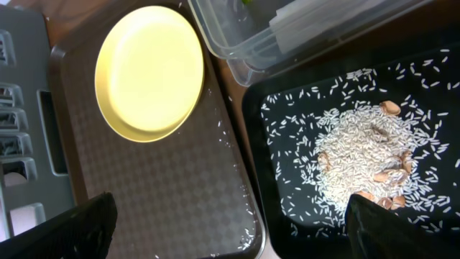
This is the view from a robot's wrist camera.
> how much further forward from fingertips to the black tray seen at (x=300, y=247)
Roughly 10.4 cm
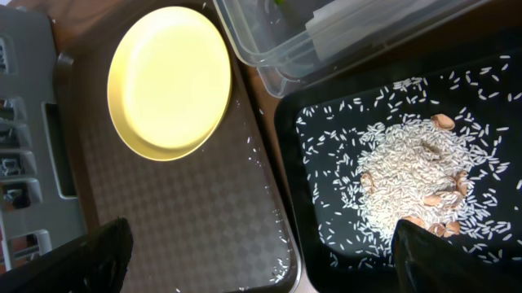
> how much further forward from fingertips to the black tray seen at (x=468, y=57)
Roughly 15.6 cm
